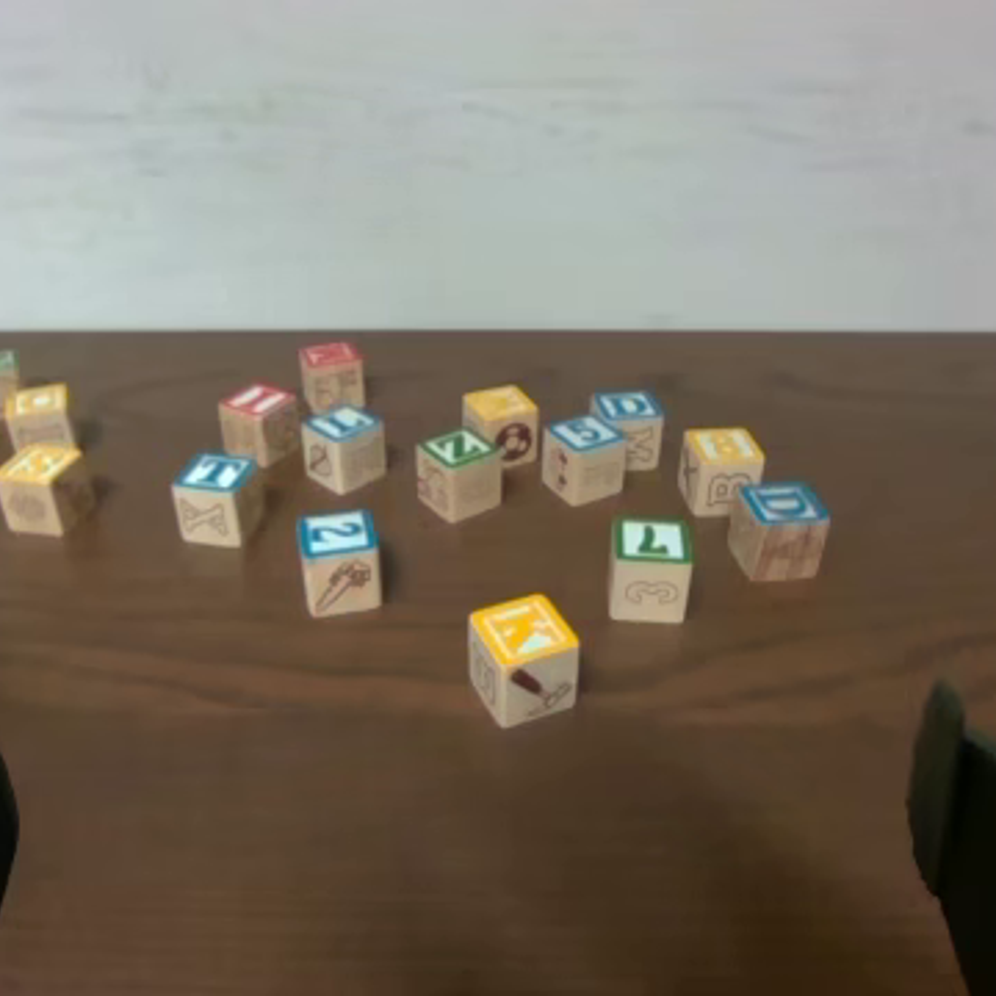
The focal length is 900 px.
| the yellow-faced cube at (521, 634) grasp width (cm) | 3.8 |
